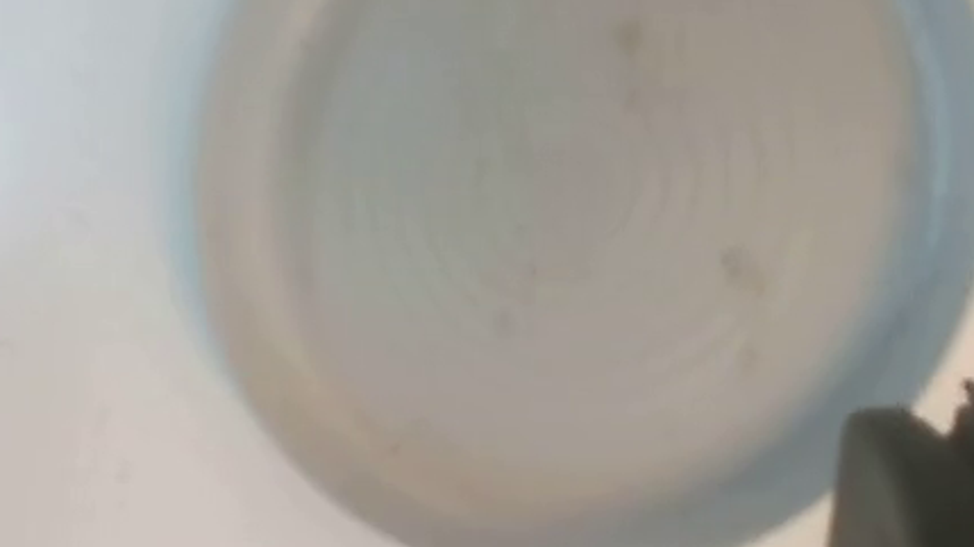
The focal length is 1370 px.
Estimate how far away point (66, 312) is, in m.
0.361
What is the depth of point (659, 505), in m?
0.309
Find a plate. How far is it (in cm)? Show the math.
Pixel: (595, 164)
Edges: (234, 4), (952, 327)
Size in the image = √((952 - 234)² + (327 - 4)²) = 787 px
True size ≈ 18.7 cm
Distance = focal length · true size / size in the image = 1370 · 18.7 / 787 = 32.6 cm
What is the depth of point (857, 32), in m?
0.306
